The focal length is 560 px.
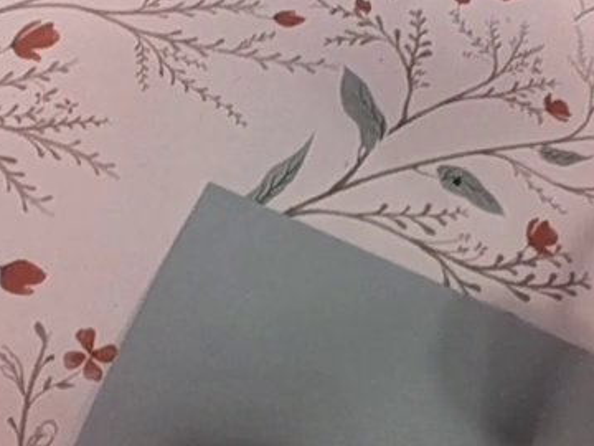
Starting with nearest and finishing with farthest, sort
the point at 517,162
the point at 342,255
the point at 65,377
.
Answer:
the point at 65,377, the point at 342,255, the point at 517,162

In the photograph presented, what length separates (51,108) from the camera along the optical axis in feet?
0.48

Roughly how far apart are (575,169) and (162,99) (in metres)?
0.13

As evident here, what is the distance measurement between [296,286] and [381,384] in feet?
0.10

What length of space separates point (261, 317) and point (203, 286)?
0.62 inches

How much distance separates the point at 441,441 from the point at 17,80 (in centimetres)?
15.3

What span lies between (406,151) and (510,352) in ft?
0.21

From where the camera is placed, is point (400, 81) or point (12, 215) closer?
point (12, 215)

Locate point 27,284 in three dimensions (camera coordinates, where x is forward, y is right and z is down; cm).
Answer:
(12.7, -6.6, 1.4)

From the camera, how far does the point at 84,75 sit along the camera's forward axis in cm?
15.3

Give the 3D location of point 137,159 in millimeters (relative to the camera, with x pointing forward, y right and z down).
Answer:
(145, -42, -17)

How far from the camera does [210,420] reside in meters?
0.12

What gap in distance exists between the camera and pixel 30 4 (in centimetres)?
16.1

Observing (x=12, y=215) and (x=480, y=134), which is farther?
(x=480, y=134)

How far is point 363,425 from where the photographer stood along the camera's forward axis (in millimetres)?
127

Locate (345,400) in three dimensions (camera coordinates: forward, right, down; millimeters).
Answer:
(129, 11, 42)

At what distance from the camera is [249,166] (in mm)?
150

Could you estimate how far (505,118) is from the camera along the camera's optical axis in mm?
172

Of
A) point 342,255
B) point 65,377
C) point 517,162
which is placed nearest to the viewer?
point 65,377

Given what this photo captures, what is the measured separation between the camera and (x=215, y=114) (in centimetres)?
15.5

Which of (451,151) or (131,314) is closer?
(131,314)

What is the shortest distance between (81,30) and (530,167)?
147 mm

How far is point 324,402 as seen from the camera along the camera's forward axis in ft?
0.42
